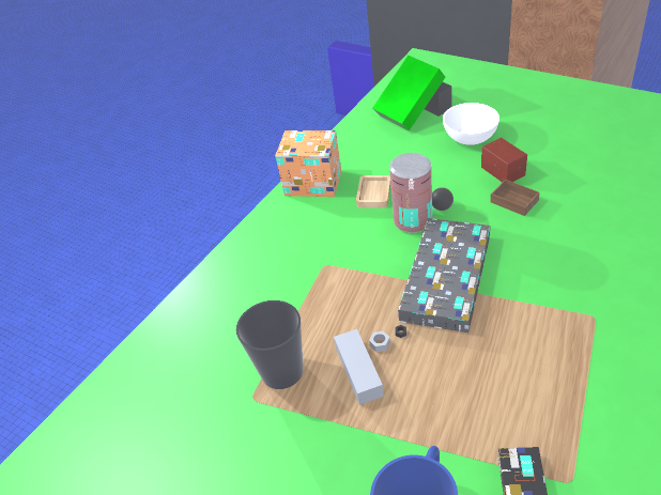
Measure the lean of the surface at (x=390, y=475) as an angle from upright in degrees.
~4 degrees.

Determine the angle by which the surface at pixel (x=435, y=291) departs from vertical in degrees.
~90 degrees.

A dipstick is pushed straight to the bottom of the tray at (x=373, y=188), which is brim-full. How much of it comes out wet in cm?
~0.8 centimetres.

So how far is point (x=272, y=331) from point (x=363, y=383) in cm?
~14.8 centimetres.

